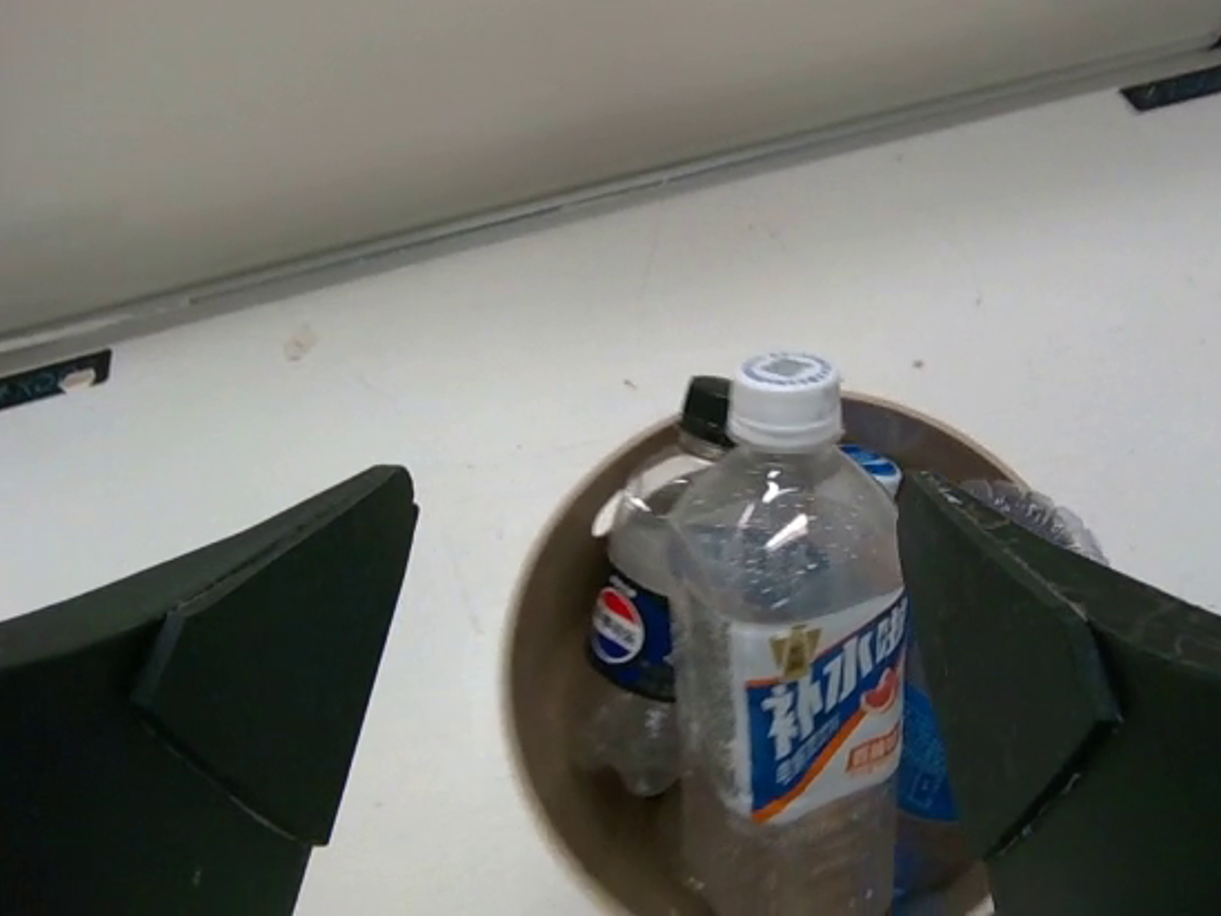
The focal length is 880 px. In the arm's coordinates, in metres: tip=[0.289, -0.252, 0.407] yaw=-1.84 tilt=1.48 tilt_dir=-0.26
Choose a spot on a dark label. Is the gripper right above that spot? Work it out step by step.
Dark label: pixel (632, 639)
Going straight down, the gripper lands at: (684, 697)
Gap right in the picture ≈ -0.020 m
Gap up in the picture ≈ 0.031 m
Picture right, in the arm's axes = (cos(yaw), sin(yaw)) = (cos(-1.84), sin(-1.84)) = (-0.266, -0.964)
Picture up, in the arm's axes = (-sin(yaw), cos(yaw)) = (0.964, -0.266)
Move = gap right × picture right + gap up × picture up = -0.020 × (-0.266, -0.964) + 0.031 × (0.964, -0.266) = (0.035, 0.011) m
Goal = tip + move = (0.289, -0.252) + (0.035, 0.011) = (0.324, -0.241) m
Distance to move = √(0.035² + 0.011²) = 0.037 m
Lined up (within 0.02 m)? 0.037 ≥ 0.02, so no
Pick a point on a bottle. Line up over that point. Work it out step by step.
Bottle: pixel (790, 599)
Going straight down, the gripper lands at: (684, 697)
Gap right in the picture ≈ 0.029 m
Gap up in the picture ≈ 0.014 m
Picture right, in the arm's axes = (cos(yaw), sin(yaw)) = (cos(-1.84), sin(-1.84)) = (-0.266, -0.964)
Picture up, in the arm's axes = (-sin(yaw), cos(yaw)) = (0.964, -0.266)
Move = gap right × picture right + gap up × picture up = 0.029 × (-0.266, -0.964) + 0.014 × (0.964, -0.266) = (0.006, -0.032) m
Goal = tip + move = (0.289, -0.252) + (0.006, -0.032) = (0.295, -0.284) m
Distance to move = √(0.006² + (-0.032)²) = 0.033 m
Lined up to begin with (within 0.02 m)? 0.033 ≥ 0.02, so no
